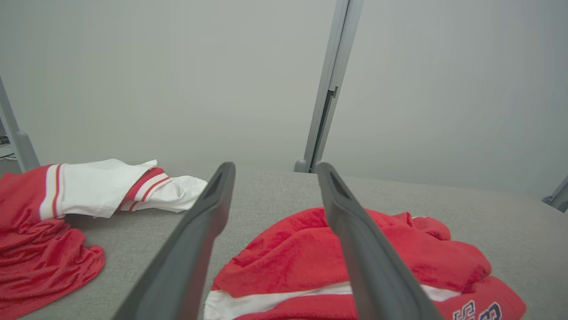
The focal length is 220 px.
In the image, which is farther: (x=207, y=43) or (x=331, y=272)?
(x=207, y=43)

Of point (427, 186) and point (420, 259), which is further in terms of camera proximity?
point (427, 186)

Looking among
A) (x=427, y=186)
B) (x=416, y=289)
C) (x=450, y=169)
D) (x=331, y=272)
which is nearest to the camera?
(x=416, y=289)

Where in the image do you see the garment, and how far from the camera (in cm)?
[301, 258], 19.7 cm

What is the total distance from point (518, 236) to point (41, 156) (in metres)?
1.33

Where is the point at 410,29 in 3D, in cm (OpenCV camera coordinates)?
(35.7, -35.1, 59.4)

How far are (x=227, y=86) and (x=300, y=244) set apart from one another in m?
0.56

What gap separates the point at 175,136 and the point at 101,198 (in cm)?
49.6

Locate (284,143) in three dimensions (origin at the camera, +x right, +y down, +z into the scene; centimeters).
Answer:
(0.5, -3.6, 74.3)

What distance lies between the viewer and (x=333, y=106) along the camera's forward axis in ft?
2.27

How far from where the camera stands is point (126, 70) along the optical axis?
2.022 feet

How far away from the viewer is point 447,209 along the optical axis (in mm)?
404

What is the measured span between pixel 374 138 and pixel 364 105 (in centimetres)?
12.7

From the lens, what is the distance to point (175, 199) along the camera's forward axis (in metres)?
0.29

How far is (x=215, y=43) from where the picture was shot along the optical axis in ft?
1.96

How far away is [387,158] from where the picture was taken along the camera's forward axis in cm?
78.3

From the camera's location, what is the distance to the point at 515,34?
598mm

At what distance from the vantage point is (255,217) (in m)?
0.32
